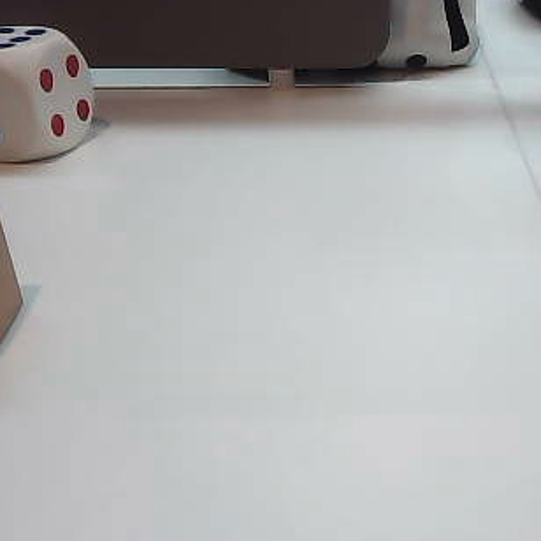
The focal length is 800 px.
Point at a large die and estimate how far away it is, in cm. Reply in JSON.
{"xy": [14, 92], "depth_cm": 55.2}
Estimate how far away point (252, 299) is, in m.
0.422
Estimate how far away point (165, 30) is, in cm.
70.1
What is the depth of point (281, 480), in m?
0.309
